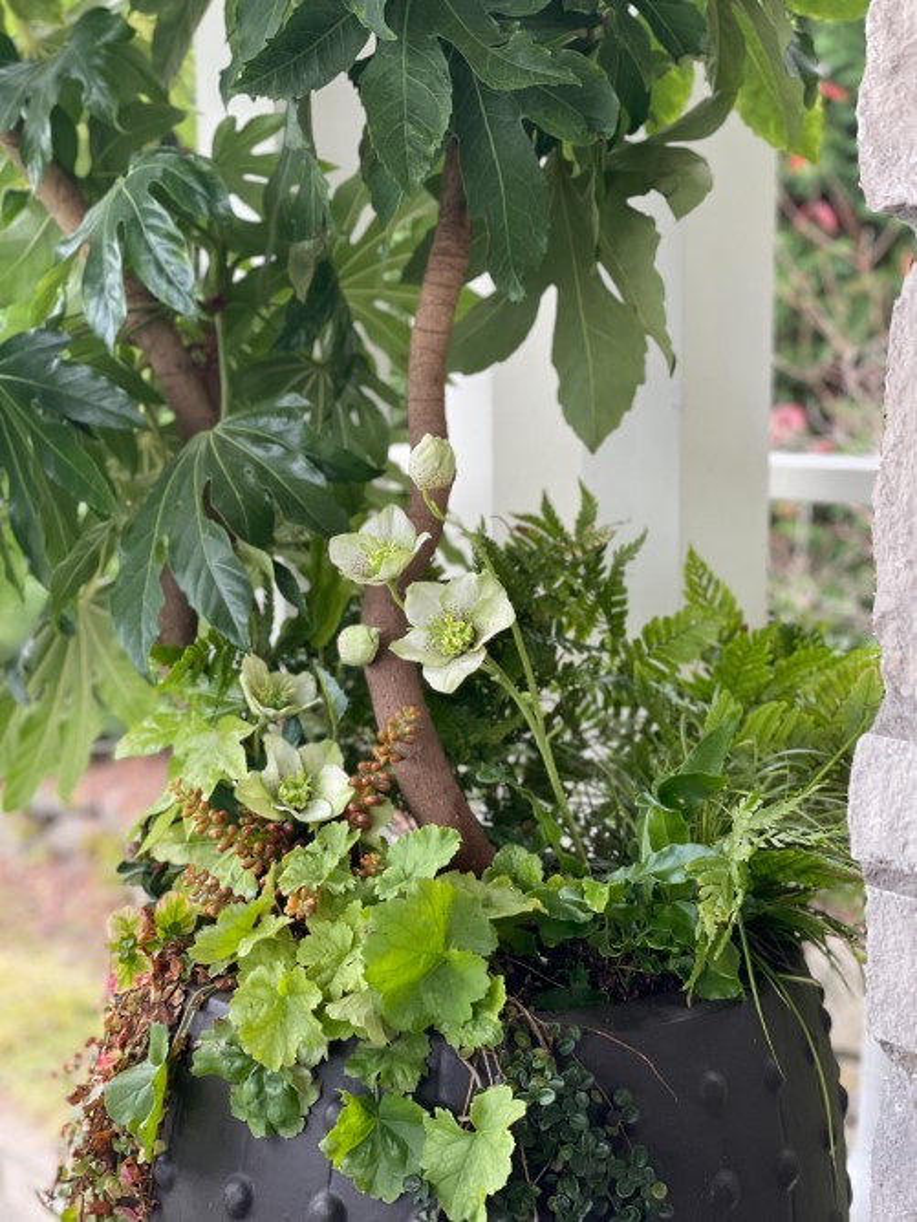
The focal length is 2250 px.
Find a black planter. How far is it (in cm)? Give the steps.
Location: (648, 1049)
Edges: (160, 1158), (841, 1093)
Apparent span = √((841 - 160)² + (1158 - 1093)²) = 684 px
Real span ≈ 37.1 cm
Distance = focal length × real span / apparent span = 2250 × 37.1 / 684 = 122.0 cm
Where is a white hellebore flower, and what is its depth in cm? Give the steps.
Location: (453, 626)
Edges: (421, 664), (495, 577)
Apparent span = √((495 - 421)² + (664 - 577)²) = 114 px
Real span ≈ 6.5 cm
Distance = focal length × real span / apparent span = 2250 × 6.5 / 114 = 128.3 cm
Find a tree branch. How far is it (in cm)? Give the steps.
Location: (379, 606)
Edges: (451, 150), (462, 864)
Apparent span = √((462 - 451)² + (864 - 150)²) = 714 px
Real span ≈ 41.8 cm
Distance = focal length × real span / apparent span = 2250 × 41.8 / 714 = 131.7 cm
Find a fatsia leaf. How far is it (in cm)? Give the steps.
Location: (590, 321)
Edges: (560, 163), (601, 441)
Apparent span = √((601 - 560)² + (441 - 163)²) = 281 px
Real span ≈ 18.4 cm
Distance = focal length × real span / apparent span = 2250 × 18.4 / 281 = 147.3 cm
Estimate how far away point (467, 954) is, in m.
1.20
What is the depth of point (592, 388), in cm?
147.3
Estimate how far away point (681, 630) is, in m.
1.45
